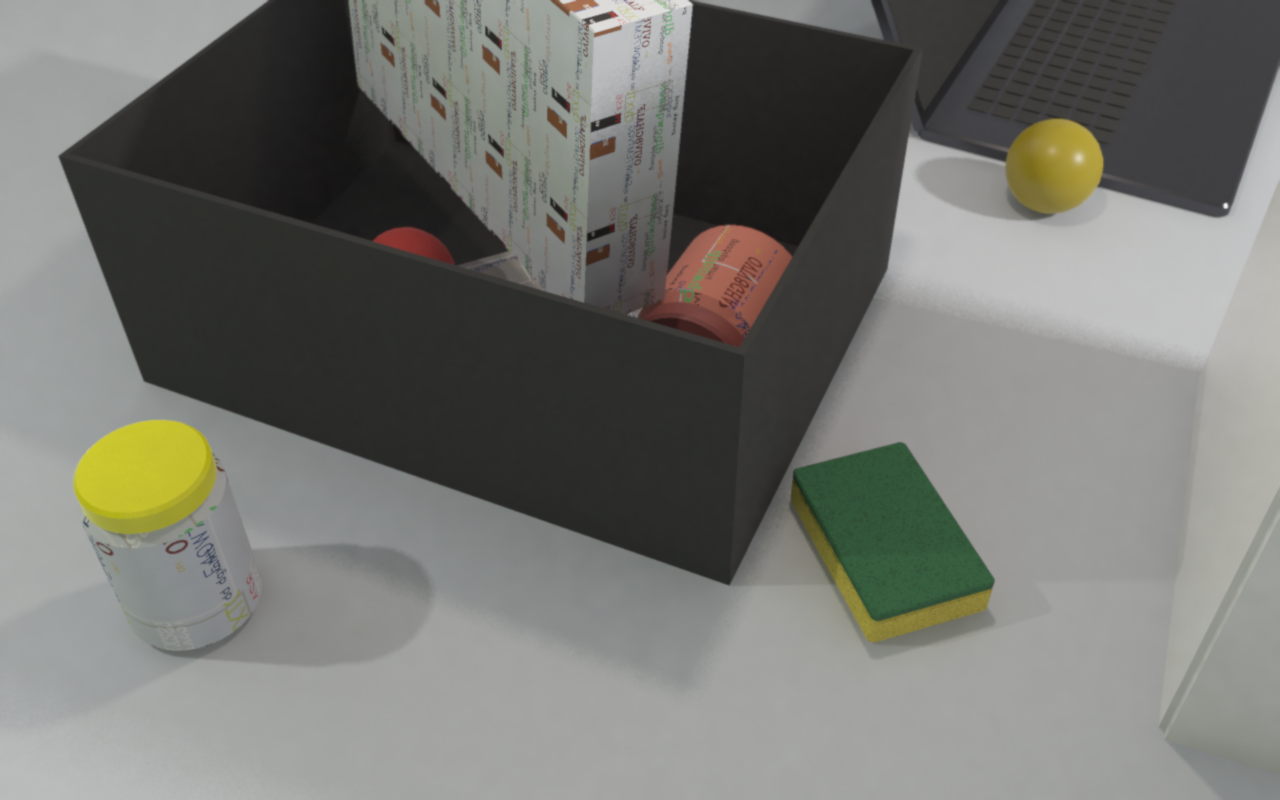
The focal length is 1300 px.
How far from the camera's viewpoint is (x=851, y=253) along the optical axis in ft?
2.497

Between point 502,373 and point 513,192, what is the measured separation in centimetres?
12.1

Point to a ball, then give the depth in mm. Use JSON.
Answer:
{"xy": [1054, 166], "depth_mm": 901}

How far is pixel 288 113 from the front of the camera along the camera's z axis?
0.880m

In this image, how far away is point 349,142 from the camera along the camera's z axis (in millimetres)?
958

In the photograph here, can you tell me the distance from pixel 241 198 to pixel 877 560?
0.478 meters

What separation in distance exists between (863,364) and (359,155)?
41.3 cm

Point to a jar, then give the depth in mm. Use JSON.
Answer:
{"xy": [168, 534], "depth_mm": 618}

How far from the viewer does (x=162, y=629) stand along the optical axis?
662 millimetres

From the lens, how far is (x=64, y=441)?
0.791 metres

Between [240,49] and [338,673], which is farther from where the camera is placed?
[240,49]

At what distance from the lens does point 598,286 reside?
0.708 m

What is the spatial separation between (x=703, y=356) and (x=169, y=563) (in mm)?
276

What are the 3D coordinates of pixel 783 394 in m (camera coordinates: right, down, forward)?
(0.077, -0.003, 0.696)

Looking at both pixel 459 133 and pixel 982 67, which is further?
pixel 982 67

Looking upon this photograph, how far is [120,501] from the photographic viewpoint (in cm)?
61.0

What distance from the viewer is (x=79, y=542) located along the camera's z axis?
2.409ft

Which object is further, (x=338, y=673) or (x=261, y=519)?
(x=261, y=519)

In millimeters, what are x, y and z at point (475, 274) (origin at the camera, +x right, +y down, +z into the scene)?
(-80, -61, 633)
